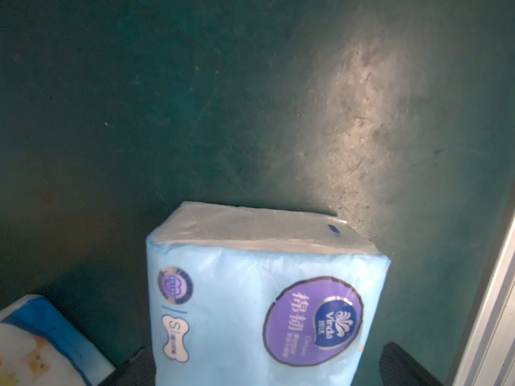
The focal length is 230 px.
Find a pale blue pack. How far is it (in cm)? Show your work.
Location: (266, 283)
Edges: (150, 304), (377, 304)
Size in the image = 377 - 150 = 227 px
Actual size ~ 9.6 cm
Distance = focal length * actual size / size in the image = 230 * 9.6 / 227 = 9.7 cm
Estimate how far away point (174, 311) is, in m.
0.092
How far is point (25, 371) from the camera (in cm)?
11.4
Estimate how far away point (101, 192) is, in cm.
13.4
